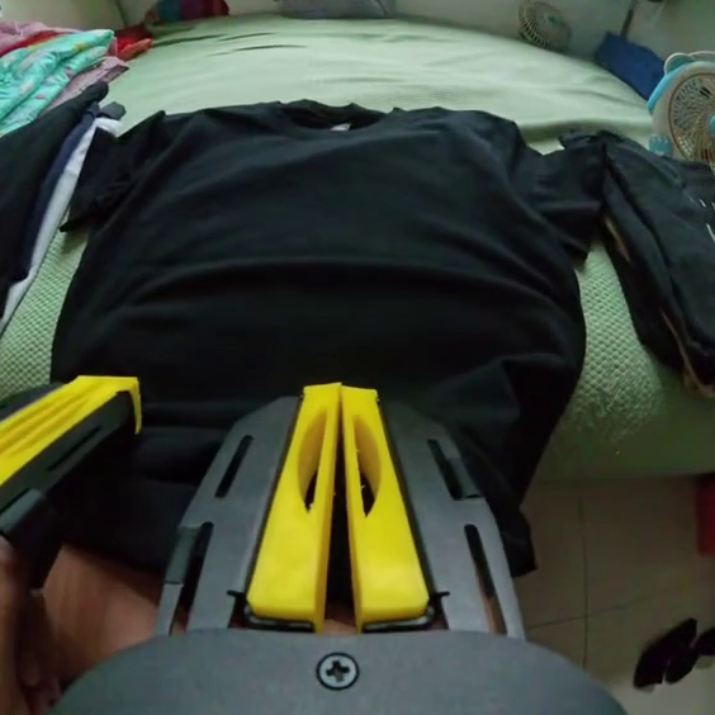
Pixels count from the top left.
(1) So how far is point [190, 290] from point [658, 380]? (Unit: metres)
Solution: roughly 0.388 m
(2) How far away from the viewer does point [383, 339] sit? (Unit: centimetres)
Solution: 23.9 cm from the camera.
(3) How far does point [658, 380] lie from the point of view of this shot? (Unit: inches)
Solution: 9.2 in, roughly.
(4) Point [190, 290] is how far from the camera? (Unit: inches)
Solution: Point [190, 290] sits about 10.1 in away.
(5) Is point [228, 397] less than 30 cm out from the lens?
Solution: Yes
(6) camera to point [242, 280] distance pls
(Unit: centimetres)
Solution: 25.9 cm, roughly.
